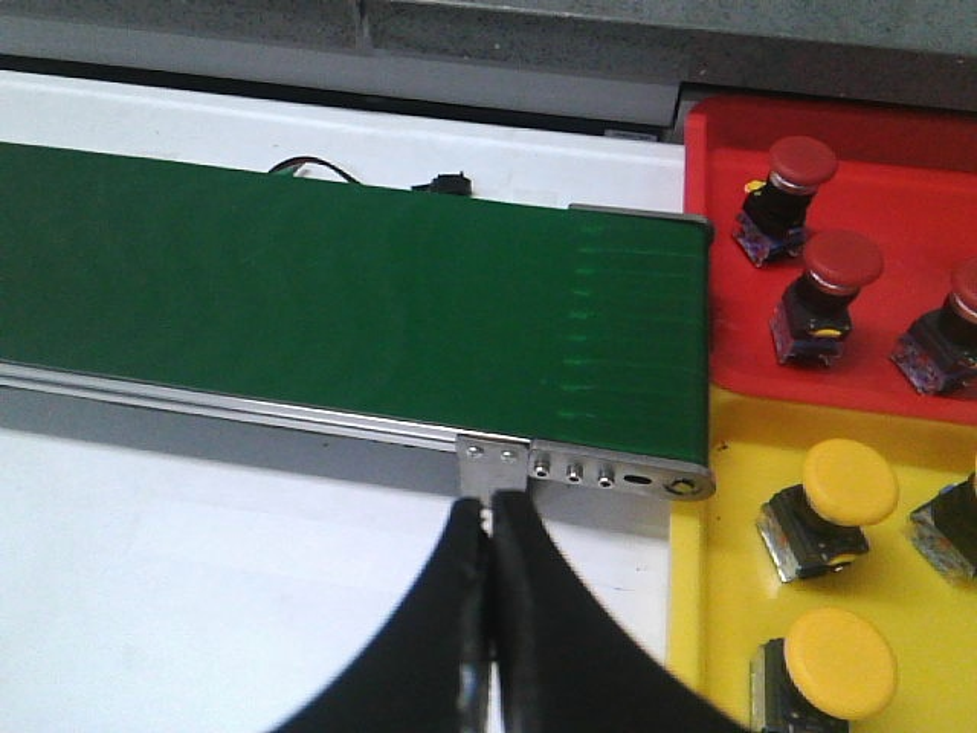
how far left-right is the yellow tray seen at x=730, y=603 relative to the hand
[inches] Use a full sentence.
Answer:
The left-right offset of the yellow tray seen at x=730, y=603 with respect to the end effector is 4 inches right.
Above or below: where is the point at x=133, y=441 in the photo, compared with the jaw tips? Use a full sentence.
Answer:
The point at x=133, y=441 appears above the jaw tips in the photo.
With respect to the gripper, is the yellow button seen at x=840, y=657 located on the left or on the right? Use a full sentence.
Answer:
To reach the yellow button seen at x=840, y=657, the hand has to go right.
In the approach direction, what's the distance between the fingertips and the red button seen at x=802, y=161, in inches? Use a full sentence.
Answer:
Looking down the gripper's axis, the fingertips are behind the red button seen at x=802, y=161 by 13 inches.
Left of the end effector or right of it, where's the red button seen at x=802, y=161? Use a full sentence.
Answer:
To reach the red button seen at x=802, y=161, the hand has to go right.
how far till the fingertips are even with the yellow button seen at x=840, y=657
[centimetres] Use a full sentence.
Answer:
The forward distance from the fingertips along the approach axis to the yellow button seen at x=840, y=657 is 11 centimetres.
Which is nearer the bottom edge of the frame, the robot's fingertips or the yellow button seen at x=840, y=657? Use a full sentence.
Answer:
The yellow button seen at x=840, y=657 is closer to the bottom edge than the robot's fingertips.
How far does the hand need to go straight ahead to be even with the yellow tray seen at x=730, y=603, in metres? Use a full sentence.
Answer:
Ignoring sideways offset, the yellow tray seen at x=730, y=603 is ahead of the fingertips along the tool axis by 0.19 metres.
